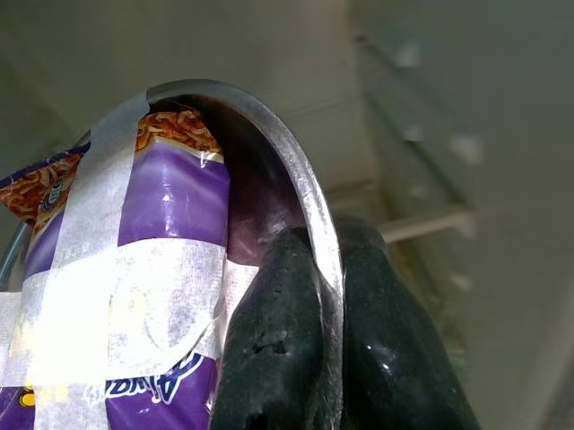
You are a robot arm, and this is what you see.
- the surface at (83, 359) depth from viewpoint: 9.9 cm
- the purple snack packet at pixel (161, 233) depth from viewpoint: 10.5 cm
- the surface at (7, 370) depth from viewpoint: 11.2 cm
- the surface at (143, 251) depth from viewpoint: 10.4 cm
- the surface at (268, 259) depth from viewpoint: 7.8 cm
